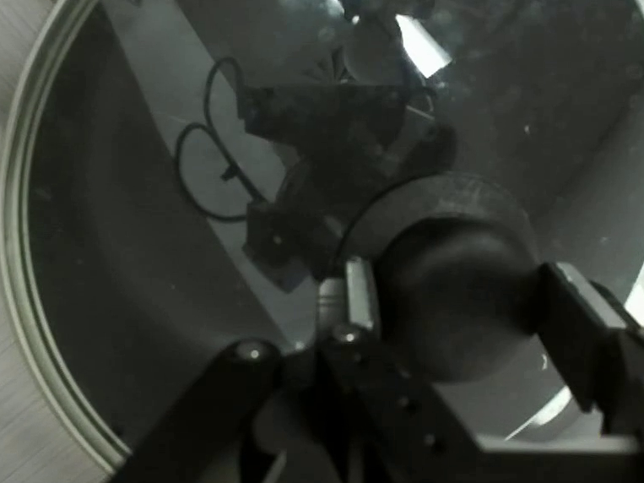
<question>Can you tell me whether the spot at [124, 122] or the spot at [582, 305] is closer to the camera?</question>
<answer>the spot at [582, 305]</answer>
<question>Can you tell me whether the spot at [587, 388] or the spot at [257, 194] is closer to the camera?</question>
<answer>the spot at [587, 388]</answer>
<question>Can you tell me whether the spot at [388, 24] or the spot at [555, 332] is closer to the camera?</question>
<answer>the spot at [555, 332]</answer>
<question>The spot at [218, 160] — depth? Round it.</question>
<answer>19 centimeters</answer>
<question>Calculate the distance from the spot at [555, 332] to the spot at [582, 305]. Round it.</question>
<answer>2 centimeters</answer>
